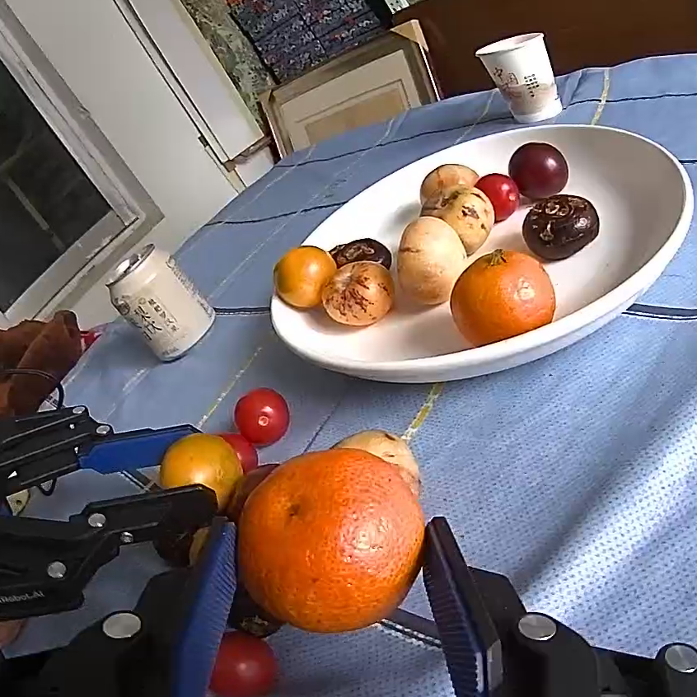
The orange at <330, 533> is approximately 4.2 cm in width.
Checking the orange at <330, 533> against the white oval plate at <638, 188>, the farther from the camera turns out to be the white oval plate.
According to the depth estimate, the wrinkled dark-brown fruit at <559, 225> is 23.0 cm from the camera.
